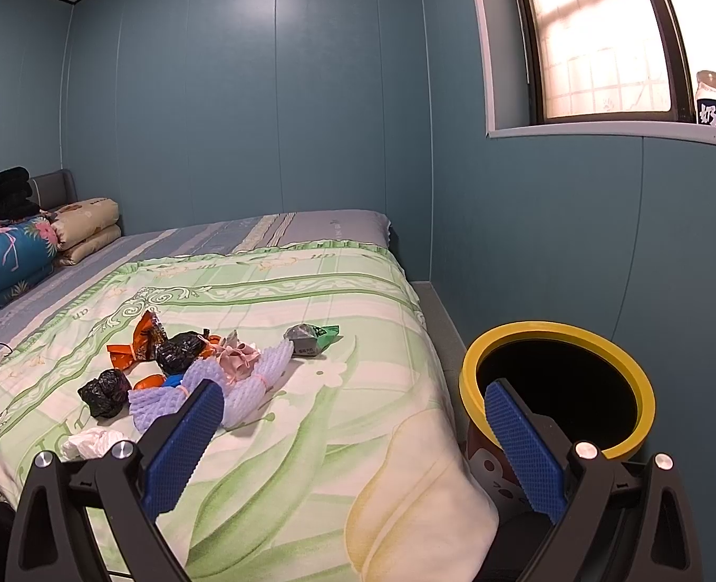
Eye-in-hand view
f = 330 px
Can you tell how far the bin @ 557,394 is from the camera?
~1.4 feet
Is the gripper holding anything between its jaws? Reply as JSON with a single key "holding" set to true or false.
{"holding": false}
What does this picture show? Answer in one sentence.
It shows a bedroom with blue-green walls, where a two-jawed gripper with blue pads is in front of a bed with a green and white floral cover and a pile of crumpled litter on it, next to an open bin below a window.
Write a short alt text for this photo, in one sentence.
A robot gripper faces a bed strewn with crumpled wrappers and bags, with a yellow-rimmed bin beside it.
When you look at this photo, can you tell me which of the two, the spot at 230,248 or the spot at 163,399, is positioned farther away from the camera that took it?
the spot at 230,248
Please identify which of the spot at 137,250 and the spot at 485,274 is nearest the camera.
the spot at 485,274
